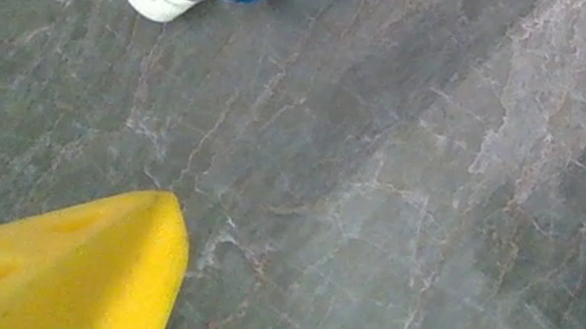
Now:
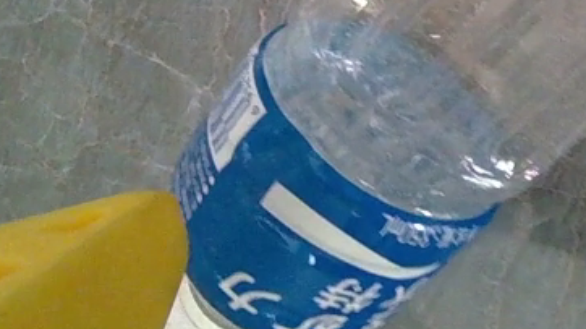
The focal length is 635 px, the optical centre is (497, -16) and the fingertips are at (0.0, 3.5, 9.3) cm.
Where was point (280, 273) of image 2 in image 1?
out of view
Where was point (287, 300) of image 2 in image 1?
out of view
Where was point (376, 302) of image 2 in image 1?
out of view
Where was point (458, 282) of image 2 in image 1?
[291, 12]
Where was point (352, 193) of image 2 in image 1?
out of view
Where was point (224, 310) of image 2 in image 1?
out of view
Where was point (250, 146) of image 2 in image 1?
out of view
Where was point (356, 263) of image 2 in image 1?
out of view
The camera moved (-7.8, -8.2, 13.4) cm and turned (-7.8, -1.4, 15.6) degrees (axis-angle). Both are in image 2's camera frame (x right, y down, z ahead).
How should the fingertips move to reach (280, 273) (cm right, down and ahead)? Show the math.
Match in image 1: out of view, so can't triangulate
Depth by eye ~ 12.2 cm
Right of the camera = (x - centre x) * depth / focal length = (280 - 497) * 12.2 / 635 = -4.2 cm
Down from the camera = (y - centre y) * depth / focal length = (273 - (-16)) * 12.2 / 635 = 5.6 cm
Offset = (right, down, depth) - fingertips = (-4.2, 5.6, 12.2) - (0.0, 3.5, 9.3) = (-4.2, 2.1, 2.9) cm
Would the fingertips close on that exact spot? no
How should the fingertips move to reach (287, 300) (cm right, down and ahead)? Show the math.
Match in image 1: out of view, so can't triangulate
Depth by eye ~ 12.4 cm
Right of the camera = (x - centre x) * depth / focal length = (287 - 497) * 12.4 / 635 = -4.1 cm
Down from the camera = (y - centre y) * depth / focal length = (300 - (-16)) * 12.4 / 635 = 6.2 cm
Offset = (right, down, depth) - fingertips = (-4.1, 6.2, 12.4) - (0.0, 3.5, 9.3) = (-4.1, 2.7, 3.1) cm
Would the fingertips close on that exact spot? no
